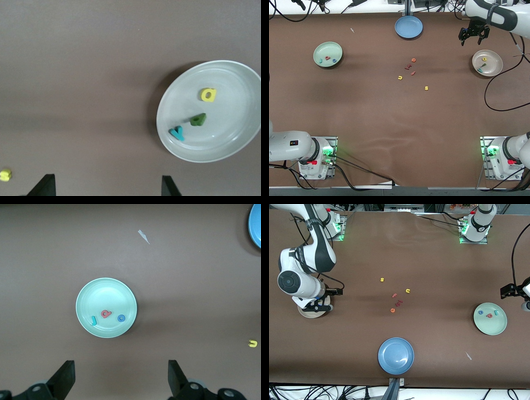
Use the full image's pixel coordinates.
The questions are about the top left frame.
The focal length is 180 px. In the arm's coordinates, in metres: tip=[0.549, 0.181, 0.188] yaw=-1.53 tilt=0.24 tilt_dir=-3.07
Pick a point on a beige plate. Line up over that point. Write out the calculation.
Beige plate: pixel (243, 140)
Spot straight below the gripper: (114, 109)
Offset right in the image ≈ 0.250 m
Offset up in the image ≈ -0.061 m
Image right, in the arm's axes = (cos(yaw), sin(yaw)) = (cos(-1.53), sin(-1.53)) = (0.041, -0.999)
Image up, in the arm's axes = (-sin(yaw), cos(yaw)) = (0.999, 0.041)
Move = offset right × image right + offset up × image up = 0.250 × (0.041, -0.999) + (-0.061) × (0.999, 0.041) = (-0.051, -0.252) m
Goal = tip + move = (0.549, 0.181) + (-0.051, -0.252) = (0.498, -0.071) m
Length of the move = √((-0.051)² + (-0.252)²) = 0.257 m
Lined up before moving (within 0.02 m)? 0.257 ≥ 0.02, so no
